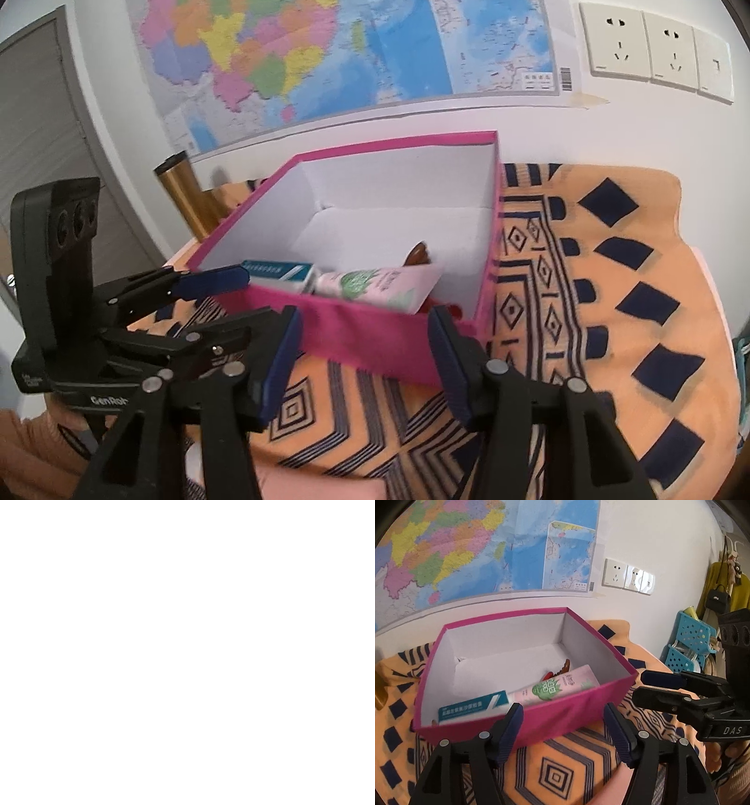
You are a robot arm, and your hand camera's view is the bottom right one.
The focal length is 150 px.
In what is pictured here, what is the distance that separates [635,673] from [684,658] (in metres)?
0.72

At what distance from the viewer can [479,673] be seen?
0.923 ft

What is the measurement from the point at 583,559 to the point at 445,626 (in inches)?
14.36

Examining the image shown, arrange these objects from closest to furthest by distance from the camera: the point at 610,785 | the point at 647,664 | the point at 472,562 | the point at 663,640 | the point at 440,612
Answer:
the point at 610,785, the point at 472,562, the point at 440,612, the point at 647,664, the point at 663,640

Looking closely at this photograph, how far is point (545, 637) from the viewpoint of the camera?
0.38 m

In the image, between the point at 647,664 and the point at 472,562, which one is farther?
the point at 647,664

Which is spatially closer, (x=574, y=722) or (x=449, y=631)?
(x=574, y=722)

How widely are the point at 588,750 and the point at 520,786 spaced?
4.52 inches

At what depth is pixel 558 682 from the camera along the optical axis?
0.21 meters

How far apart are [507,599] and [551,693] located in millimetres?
250

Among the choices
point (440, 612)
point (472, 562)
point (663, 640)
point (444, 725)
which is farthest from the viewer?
point (663, 640)

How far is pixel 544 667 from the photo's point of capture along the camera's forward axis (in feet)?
1.07

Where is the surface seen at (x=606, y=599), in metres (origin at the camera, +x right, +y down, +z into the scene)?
(0.135, -0.167, 0.429)

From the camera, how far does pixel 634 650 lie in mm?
449

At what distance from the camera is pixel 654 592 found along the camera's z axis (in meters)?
0.48

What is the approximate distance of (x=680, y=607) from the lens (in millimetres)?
612

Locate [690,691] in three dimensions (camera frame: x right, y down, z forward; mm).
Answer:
(156, 42, 126)

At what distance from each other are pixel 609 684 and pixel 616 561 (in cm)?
38.1

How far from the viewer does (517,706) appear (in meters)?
0.10

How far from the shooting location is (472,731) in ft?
0.37

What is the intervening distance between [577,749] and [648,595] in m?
0.56

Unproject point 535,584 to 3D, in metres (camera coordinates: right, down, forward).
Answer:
(-0.067, -0.166, 0.331)

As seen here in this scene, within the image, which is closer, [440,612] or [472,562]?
[472,562]
